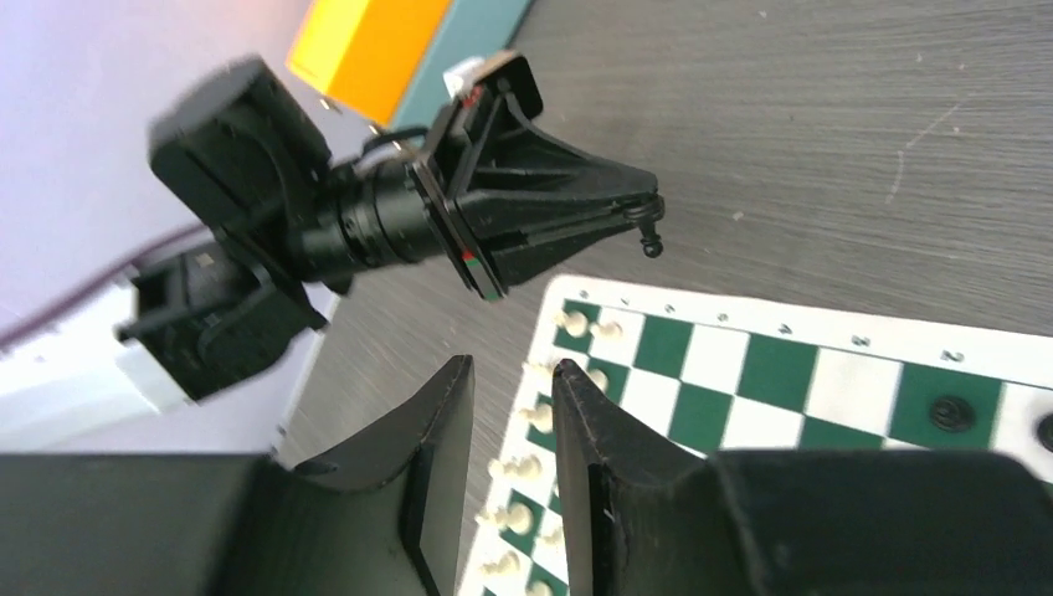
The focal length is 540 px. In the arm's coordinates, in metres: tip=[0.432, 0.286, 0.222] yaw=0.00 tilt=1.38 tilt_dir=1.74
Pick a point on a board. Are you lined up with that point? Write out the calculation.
Board: pixel (744, 373)
Going straight down, the gripper lands at: (768, 457)
Error right in the image ≈ -0.004 m
Error up in the image ≈ 0.048 m
Image right, in the arm's axes = (cos(yaw), sin(yaw)) = (cos(0.00), sin(0.00)) = (1.000, 0.000)
Image up, in the arm's axes = (-sin(yaw), cos(yaw)) = (0.000, 1.000)
Move = error right · image right + error up · image up = -0.004 · (1.000, 0.000) + 0.048 · (0.000, 1.000) = (-0.004, 0.048) m
Target = tip + move = (0.432, 0.286) + (-0.004, 0.048) = (0.428, 0.334) m
Length of the move = √((-0.004)² + 0.048²) = 0.048 m
Lined up (within 0.02 m)? 0.048 ≥ 0.02, so no
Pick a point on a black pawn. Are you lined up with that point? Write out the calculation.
Black pawn: pixel (953, 415)
Going straight down, the gripper lands at: (768, 457)
Error right in the image ≈ 0.084 m
Error up in the image ≈ 0.008 m
Image right, in the arm's axes = (cos(yaw), sin(yaw)) = (cos(0.00), sin(0.00)) = (1.000, 0.000)
Image up, in the arm's axes = (-sin(yaw), cos(yaw)) = (0.000, 1.000)
Move = error right · image right + error up · image up = 0.084 · (1.000, 0.000) + 0.008 · (0.000, 1.000) = (0.084, 0.008) m
Target = tip + move = (0.432, 0.286) + (0.084, 0.008) = (0.516, 0.294) m
Length of the move = √(0.084² + 0.008²) = 0.084 m
Lined up (within 0.02 m)? 0.084 ≥ 0.02, so no
